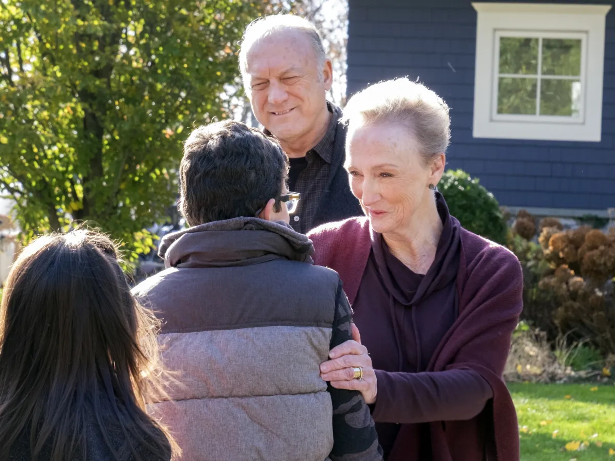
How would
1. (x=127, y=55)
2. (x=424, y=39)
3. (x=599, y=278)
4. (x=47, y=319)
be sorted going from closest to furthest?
(x=47, y=319), (x=127, y=55), (x=599, y=278), (x=424, y=39)

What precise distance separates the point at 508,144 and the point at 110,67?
215 inches

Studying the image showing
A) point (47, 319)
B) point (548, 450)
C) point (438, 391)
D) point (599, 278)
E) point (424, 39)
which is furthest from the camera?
point (424, 39)

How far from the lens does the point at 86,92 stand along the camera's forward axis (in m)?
6.56

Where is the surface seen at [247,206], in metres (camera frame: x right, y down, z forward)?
(-0.15, -0.06, 2.09)

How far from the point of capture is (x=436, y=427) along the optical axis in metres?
2.48

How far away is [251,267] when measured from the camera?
6.63 feet

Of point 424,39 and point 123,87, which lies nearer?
point 123,87

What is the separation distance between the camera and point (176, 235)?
2146mm

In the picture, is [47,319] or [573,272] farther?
[573,272]

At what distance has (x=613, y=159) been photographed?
402 inches

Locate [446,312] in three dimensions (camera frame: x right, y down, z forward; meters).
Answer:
(0.43, 0.26, 2.59)

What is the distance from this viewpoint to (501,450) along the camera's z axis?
252cm

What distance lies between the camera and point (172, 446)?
6.23ft

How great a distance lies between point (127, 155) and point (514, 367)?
388cm

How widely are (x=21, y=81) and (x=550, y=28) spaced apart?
6.76 metres

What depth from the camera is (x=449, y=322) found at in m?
2.57

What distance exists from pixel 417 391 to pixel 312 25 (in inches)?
71.3

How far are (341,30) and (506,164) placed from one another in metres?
10.3

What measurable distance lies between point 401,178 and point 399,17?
26.5 ft

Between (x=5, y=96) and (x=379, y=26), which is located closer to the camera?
(x=5, y=96)

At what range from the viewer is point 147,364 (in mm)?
1938

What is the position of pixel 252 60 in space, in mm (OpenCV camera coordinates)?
(-219, -684, 3328)
